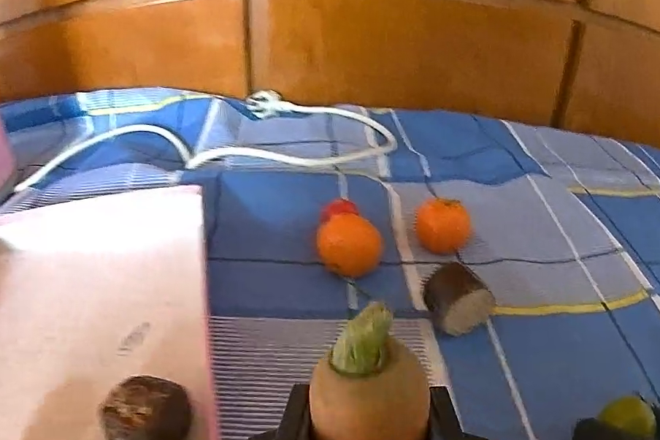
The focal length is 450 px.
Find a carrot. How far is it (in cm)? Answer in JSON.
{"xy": [366, 428], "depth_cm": 9.5}
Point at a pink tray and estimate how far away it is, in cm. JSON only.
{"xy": [79, 297], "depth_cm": 23.2}
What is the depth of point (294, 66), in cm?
44.9
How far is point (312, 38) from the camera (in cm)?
43.1
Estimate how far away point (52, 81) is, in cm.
39.6
